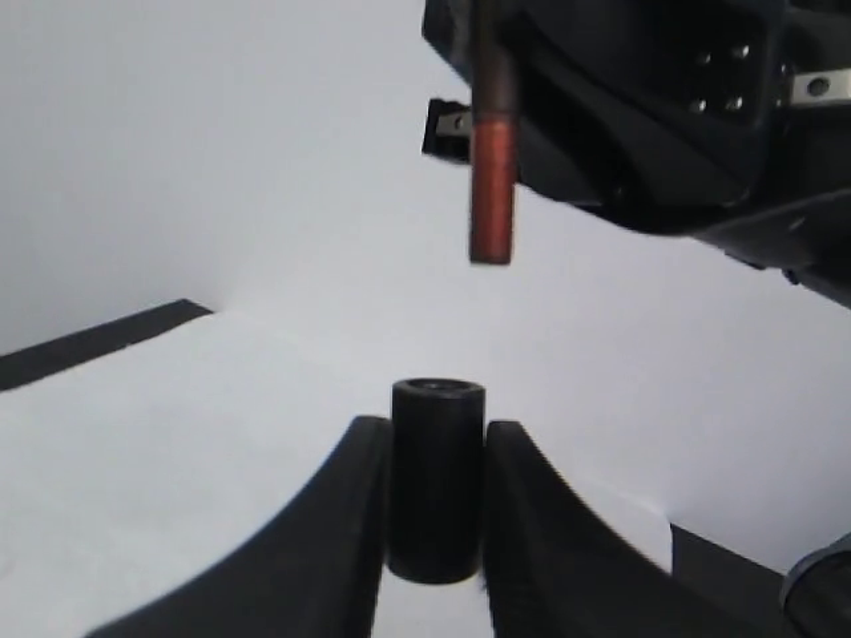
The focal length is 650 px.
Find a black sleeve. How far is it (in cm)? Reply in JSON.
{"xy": [434, 485], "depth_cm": 11.0}
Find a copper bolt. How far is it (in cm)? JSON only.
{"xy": [491, 161], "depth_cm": 11.8}
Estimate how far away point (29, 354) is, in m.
0.632
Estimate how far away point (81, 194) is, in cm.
87.3
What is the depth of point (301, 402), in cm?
69.4
